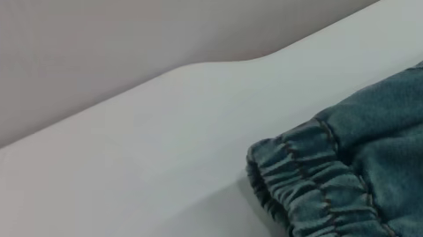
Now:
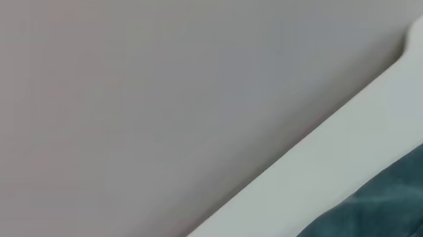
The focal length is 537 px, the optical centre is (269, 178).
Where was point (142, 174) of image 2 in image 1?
out of view
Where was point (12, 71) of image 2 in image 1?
out of view
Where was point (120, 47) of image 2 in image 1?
out of view
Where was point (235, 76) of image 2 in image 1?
out of view
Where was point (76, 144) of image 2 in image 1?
out of view
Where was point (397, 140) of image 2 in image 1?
out of view
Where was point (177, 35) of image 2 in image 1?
out of view
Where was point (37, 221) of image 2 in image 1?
out of view
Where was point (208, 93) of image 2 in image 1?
out of view
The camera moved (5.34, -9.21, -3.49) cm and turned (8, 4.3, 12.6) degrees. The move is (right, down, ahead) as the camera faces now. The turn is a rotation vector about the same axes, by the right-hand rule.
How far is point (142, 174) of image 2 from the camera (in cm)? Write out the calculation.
Same point in image 1: out of view, so can't triangulate
Depth: about 37.2 cm
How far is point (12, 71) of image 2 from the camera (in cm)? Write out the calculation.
Same point in image 1: out of view, so can't triangulate
Depth: about 27.3 cm
